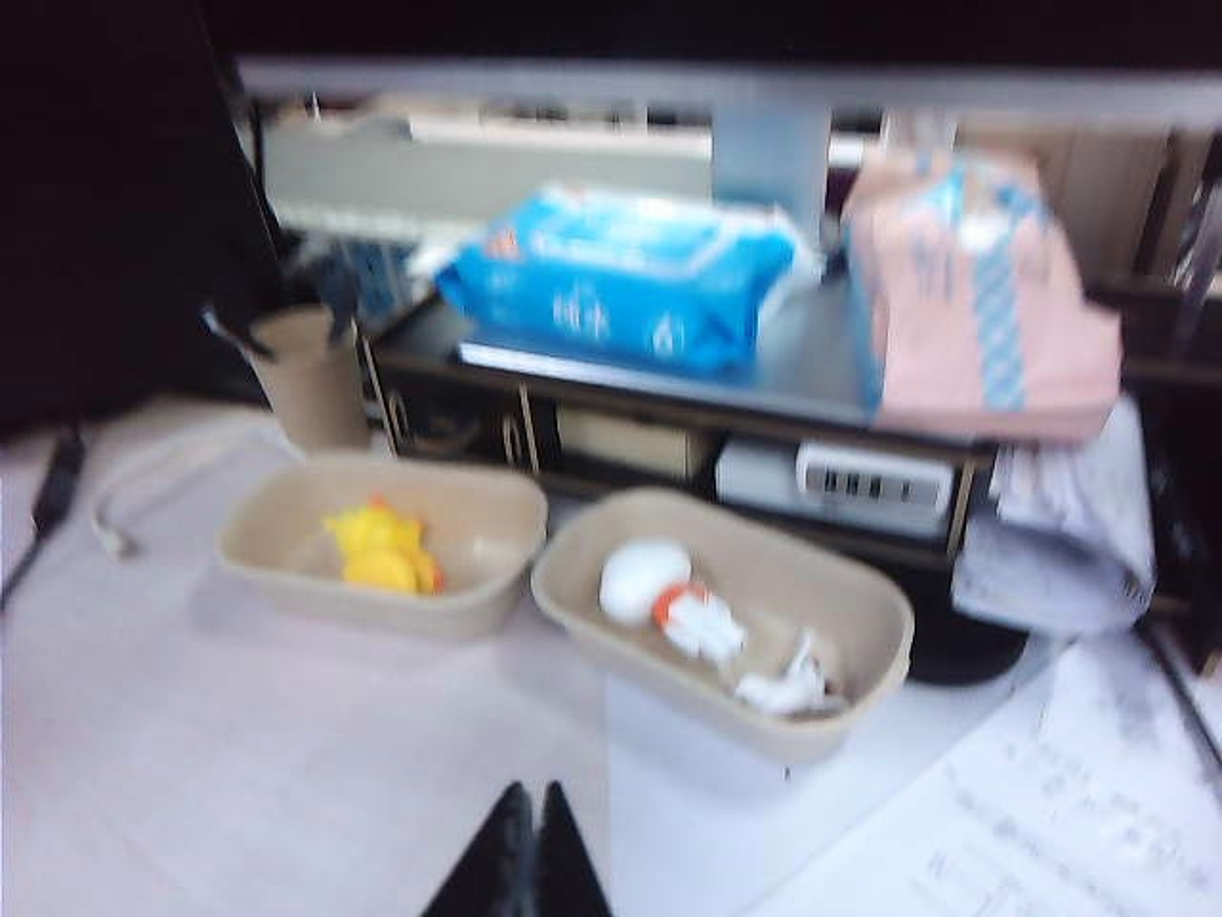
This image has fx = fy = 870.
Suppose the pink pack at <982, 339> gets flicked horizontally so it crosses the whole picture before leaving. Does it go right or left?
left
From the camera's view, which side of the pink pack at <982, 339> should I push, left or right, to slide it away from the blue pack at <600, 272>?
left
